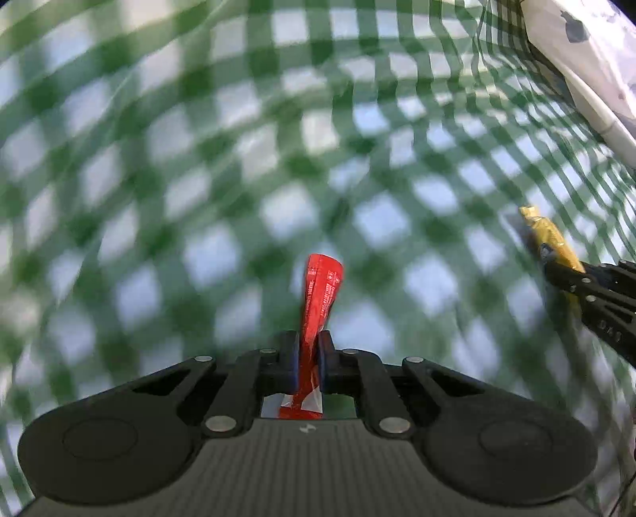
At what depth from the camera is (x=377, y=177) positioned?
0.21 meters

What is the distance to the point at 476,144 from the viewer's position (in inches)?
9.31

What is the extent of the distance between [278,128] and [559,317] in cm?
26.1

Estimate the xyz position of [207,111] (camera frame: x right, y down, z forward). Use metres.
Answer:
(-0.073, -0.111, 0.183)

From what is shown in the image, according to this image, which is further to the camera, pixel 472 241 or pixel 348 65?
pixel 348 65

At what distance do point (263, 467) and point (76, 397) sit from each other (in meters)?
0.18

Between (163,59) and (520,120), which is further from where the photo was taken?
(520,120)

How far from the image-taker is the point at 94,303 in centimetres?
15.9

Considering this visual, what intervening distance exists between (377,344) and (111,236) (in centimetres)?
18.5

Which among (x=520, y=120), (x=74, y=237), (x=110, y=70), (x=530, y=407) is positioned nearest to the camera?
(x=530, y=407)

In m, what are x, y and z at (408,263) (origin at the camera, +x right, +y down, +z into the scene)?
(0.063, -0.001, 0.180)

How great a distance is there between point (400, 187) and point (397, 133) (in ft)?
0.21

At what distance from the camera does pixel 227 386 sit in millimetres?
75

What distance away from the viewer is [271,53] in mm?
185

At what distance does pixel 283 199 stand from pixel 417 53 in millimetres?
233

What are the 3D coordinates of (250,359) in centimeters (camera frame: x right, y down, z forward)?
(-2.0, 3.1, 9.5)

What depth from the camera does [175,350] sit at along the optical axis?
0.505 ft

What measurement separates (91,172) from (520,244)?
0.32 m

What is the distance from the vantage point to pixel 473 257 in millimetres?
182

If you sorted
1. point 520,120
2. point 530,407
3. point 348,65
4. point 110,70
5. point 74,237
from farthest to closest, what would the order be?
point 520,120 > point 348,65 > point 74,237 > point 110,70 > point 530,407

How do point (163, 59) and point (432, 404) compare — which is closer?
point (432, 404)

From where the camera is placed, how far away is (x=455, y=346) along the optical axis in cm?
15.9

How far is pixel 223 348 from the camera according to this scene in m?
0.16
